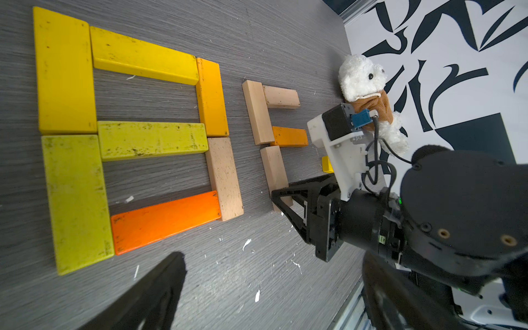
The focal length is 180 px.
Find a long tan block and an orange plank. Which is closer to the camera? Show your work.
Long tan block: at (253, 91), depth ≈ 27.4 cm
Orange plank: at (147, 225), depth ≈ 15.6 cm
Depths: 15.6 < 27.4
Closer to the camera: orange plank
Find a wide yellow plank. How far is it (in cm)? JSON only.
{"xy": [79, 214], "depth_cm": 13.1}
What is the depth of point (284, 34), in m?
0.395
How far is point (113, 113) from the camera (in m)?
0.167
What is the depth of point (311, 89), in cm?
42.4
